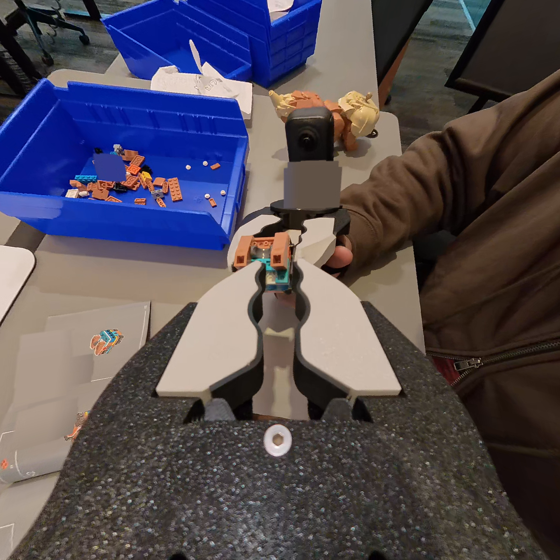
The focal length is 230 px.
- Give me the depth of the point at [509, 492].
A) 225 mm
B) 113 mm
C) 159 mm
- A)
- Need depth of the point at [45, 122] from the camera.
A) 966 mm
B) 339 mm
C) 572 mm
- B)
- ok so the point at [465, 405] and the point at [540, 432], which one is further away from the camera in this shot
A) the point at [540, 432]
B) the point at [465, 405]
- B)
